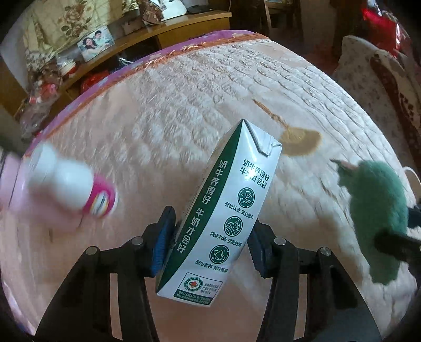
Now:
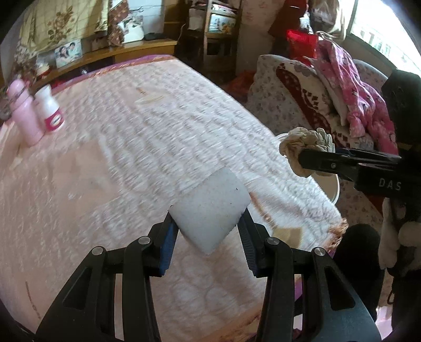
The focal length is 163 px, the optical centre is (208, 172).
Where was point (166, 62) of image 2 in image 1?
[258, 42]
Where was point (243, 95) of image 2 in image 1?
hidden
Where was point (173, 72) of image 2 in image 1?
[289, 65]
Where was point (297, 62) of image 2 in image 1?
[388, 55]
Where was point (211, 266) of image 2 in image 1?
out of view
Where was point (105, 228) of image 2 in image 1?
out of view
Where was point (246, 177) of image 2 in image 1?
out of view
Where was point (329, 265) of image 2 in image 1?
on the gripper
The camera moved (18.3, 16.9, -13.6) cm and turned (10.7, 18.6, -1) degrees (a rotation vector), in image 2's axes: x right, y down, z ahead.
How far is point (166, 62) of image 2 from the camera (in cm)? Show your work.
In image 1: (258, 42)
Lens distortion: too large to triangulate
Depth ≈ 50.5 cm
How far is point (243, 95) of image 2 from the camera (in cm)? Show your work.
In image 1: hidden, so can't triangulate
Depth ≈ 117.3 cm
